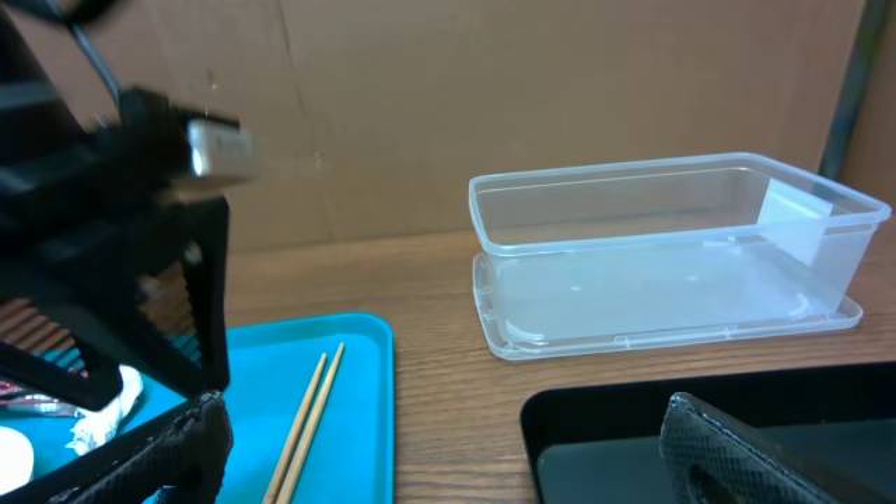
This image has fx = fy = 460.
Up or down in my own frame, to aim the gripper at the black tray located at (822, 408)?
down

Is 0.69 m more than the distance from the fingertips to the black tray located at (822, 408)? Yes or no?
yes

